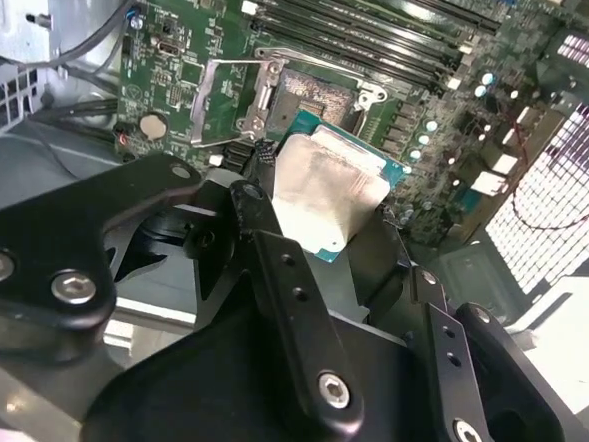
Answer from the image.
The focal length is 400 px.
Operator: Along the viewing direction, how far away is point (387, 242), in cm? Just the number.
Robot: 13.4
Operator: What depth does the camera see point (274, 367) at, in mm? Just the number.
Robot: 67
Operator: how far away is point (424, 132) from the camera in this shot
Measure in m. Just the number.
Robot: 0.313
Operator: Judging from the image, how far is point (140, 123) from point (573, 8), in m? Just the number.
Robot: 0.287
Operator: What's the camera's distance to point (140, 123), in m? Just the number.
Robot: 0.309
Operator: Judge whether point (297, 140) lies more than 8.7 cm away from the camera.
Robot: Yep.
